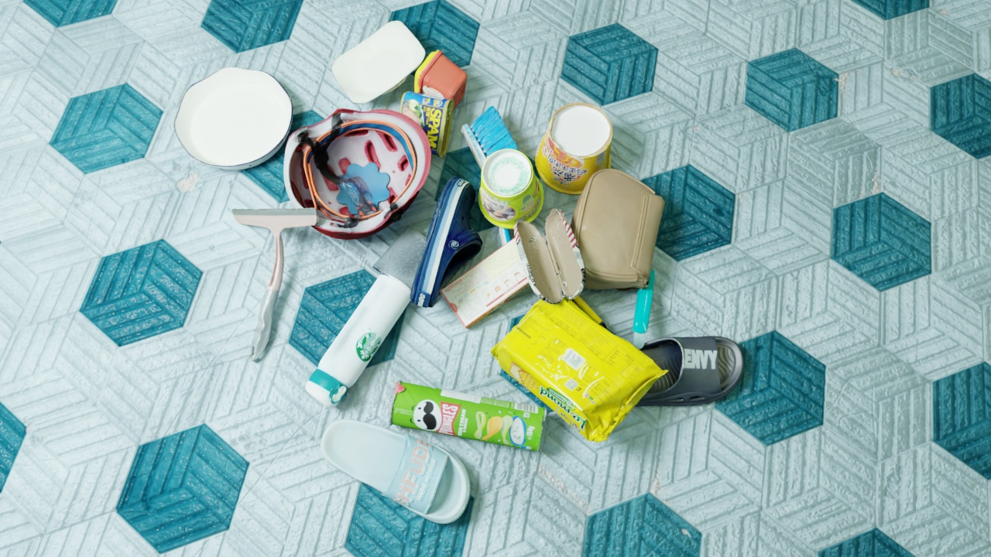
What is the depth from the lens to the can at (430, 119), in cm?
125.3
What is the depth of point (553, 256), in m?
1.088
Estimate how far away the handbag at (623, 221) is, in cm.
119.3
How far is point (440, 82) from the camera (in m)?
1.246
